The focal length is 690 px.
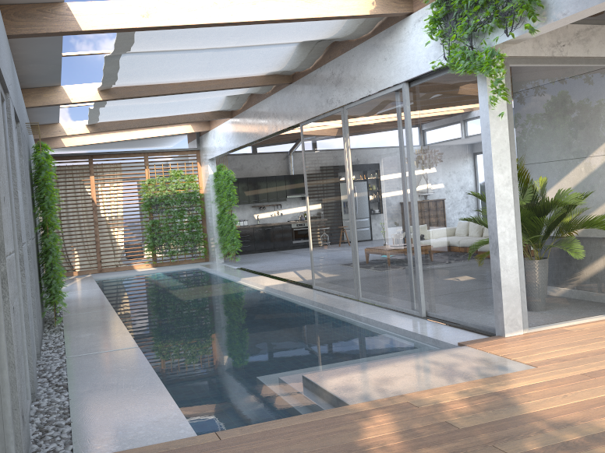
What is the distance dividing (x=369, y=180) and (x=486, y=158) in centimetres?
269

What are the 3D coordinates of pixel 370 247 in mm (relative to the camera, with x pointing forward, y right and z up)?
(9154, 907, -284)

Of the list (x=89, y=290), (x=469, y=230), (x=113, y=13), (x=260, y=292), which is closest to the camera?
(x=113, y=13)

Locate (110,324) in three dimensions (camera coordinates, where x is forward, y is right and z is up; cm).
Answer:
(938, -256, -130)

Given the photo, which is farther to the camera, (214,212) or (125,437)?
(214,212)

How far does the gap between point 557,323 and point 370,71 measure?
3.87 meters

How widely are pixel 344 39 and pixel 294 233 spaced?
12.4 m

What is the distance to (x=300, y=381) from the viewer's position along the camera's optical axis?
5.86 metres

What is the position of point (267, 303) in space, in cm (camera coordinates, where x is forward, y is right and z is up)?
(1057, -54, -118)

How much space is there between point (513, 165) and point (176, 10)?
11.7 ft

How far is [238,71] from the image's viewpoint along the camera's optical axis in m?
10.3

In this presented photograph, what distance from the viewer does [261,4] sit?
6978 millimetres

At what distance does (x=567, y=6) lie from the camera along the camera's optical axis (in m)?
5.27

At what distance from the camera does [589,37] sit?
22.2 ft

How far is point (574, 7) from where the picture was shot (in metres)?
5.20

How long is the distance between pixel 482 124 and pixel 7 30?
4392mm

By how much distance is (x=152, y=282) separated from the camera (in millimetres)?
15348

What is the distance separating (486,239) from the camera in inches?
266

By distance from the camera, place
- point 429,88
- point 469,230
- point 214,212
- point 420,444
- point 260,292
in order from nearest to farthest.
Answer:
1. point 420,444
2. point 469,230
3. point 429,88
4. point 260,292
5. point 214,212

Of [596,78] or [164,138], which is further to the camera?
[164,138]

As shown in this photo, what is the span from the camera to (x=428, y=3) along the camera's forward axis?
724cm

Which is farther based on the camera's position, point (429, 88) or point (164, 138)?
point (164, 138)

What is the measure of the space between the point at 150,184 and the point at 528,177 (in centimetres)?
1347
